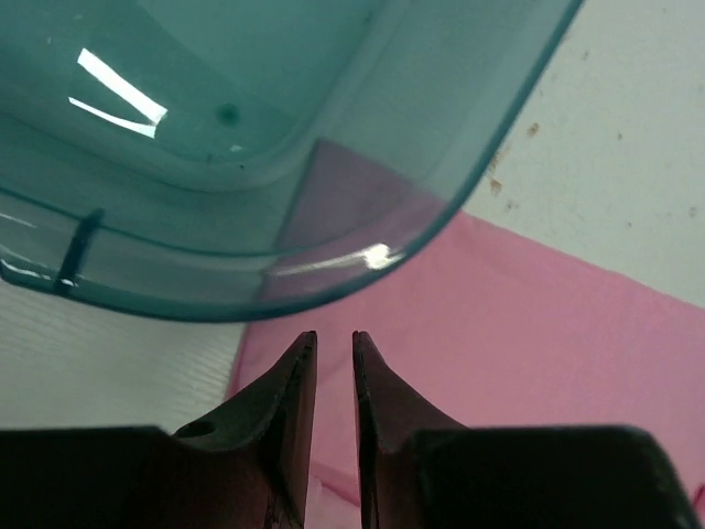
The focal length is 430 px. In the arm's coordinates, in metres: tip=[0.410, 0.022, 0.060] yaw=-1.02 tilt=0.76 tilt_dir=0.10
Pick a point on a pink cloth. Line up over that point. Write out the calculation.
Pink cloth: pixel (529, 332)
Going straight down, the gripper lands at: (300, 308)
Error right in the image ≈ 0.142 m
Error up in the image ≈ -0.031 m
Image right, in the arm's axes = (cos(yaw), sin(yaw)) = (cos(-1.02), sin(-1.02)) = (0.523, -0.852)
Image up, in the arm's axes = (-sin(yaw), cos(yaw)) = (0.852, 0.523)
Move = error right * image right + error up * image up = 0.142 * (0.523, -0.852) + (-0.031) * (0.852, 0.523) = (0.048, -0.137) m
New position = tip + move = (0.410, 0.022) + (0.048, -0.137) = (0.458, -0.115) m
Distance to move = sqrt(0.048^2 + (-0.137)^2) = 0.145 m
Already lined up (within 0.02 m)? 0.145 >= 0.02, so no
